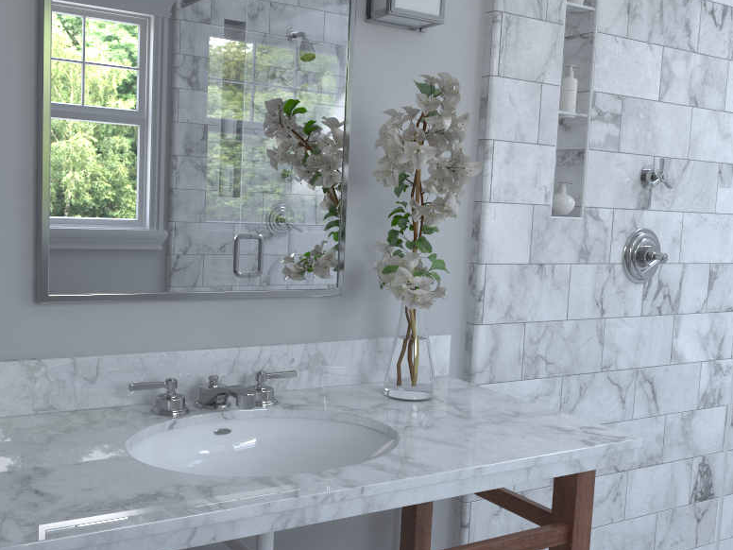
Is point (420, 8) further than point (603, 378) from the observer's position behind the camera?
No

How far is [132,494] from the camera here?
1234 mm

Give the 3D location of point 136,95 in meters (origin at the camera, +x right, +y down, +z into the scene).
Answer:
(-0.46, -0.36, 1.68)

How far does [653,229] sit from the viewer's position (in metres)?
4.80

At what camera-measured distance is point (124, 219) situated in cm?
169

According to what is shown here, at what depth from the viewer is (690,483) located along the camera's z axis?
4.31 metres

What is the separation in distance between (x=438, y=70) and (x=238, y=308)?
0.79 meters

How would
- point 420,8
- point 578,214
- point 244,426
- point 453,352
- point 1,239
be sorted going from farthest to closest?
point 578,214 > point 453,352 > point 420,8 > point 244,426 > point 1,239

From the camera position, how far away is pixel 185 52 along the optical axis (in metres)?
1.72

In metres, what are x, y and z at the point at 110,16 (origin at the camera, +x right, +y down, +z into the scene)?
(-0.50, -0.51, 1.63)

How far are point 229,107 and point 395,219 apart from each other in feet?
1.47

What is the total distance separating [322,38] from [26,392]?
3.25 ft

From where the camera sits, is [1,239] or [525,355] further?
[525,355]

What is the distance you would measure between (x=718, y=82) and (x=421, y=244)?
391 cm

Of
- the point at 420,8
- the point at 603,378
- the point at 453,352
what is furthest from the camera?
the point at 603,378

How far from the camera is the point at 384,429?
5.59 feet

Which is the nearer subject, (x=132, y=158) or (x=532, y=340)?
(x=132, y=158)

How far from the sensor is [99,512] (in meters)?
1.16

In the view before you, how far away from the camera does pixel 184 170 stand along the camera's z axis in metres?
1.75

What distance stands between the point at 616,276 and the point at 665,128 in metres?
0.99

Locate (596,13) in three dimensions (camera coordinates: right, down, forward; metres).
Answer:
(1.47, -1.66, 5.39)

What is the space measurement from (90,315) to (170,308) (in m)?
0.17

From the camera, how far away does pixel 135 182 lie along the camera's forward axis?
5.56 feet
